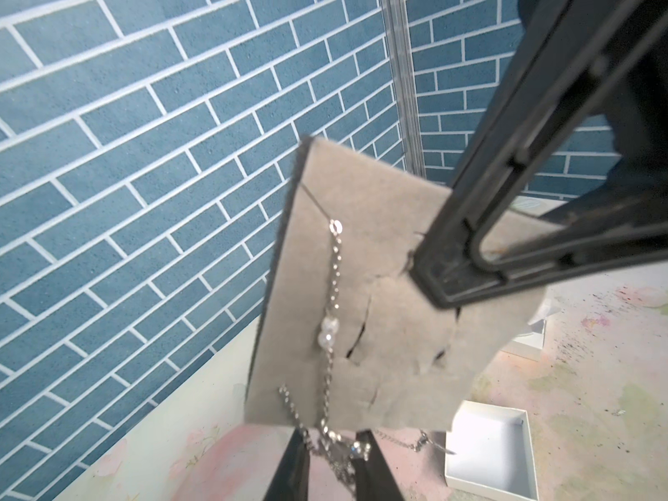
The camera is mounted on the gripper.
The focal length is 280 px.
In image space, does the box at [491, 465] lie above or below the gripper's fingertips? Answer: In the shot, the box at [491, 465] is below the gripper's fingertips.
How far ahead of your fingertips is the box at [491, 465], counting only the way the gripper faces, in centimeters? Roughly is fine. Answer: The approach depth from the fingertips to the box at [491, 465] is about 10 cm.
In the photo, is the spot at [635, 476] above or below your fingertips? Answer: In the photo, the spot at [635, 476] is below the fingertips.
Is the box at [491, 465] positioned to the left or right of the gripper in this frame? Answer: The lateral correction needed for the box at [491, 465] is to the right.
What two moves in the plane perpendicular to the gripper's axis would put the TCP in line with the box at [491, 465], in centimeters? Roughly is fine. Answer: The in-plane displacement from the gripper axis to the box at [491, 465] amounts to 16 cm to the right and 20 cm down.
